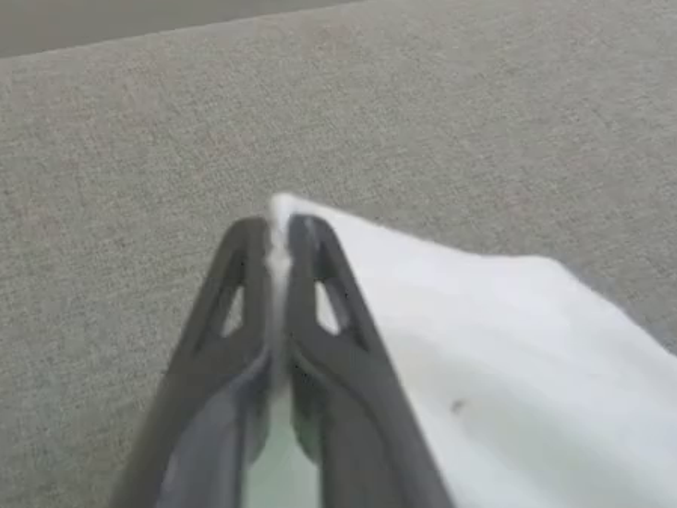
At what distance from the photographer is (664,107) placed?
0.326 m

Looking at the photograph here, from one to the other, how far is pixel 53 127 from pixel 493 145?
16.2 cm

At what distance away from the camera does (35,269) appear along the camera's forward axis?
208mm

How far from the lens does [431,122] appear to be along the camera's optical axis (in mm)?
285

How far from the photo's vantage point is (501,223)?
262 mm

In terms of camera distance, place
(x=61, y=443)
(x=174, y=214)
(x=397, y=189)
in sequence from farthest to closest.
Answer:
(x=397, y=189)
(x=174, y=214)
(x=61, y=443)

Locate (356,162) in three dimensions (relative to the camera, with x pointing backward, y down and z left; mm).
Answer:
(-263, -33, -6)

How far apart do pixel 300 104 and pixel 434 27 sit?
92 mm

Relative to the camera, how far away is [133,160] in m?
0.240

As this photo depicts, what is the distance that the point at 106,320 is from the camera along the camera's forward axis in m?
0.205

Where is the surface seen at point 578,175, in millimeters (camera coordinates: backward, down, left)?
(-287, -30, -89)

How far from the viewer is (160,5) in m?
0.787

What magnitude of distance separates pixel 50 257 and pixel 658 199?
221 millimetres

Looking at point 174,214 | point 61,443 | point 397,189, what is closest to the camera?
point 61,443

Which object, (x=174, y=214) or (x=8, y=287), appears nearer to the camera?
(x=8, y=287)

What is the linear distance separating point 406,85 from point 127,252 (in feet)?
0.453

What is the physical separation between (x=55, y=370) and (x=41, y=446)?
21 millimetres

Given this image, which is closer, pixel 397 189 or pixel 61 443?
pixel 61 443

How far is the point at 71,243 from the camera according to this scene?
216 mm

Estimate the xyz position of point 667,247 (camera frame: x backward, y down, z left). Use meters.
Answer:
(-0.277, -0.003, -0.116)

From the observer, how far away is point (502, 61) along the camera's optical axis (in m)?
0.322

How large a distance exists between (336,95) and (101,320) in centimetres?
13.0
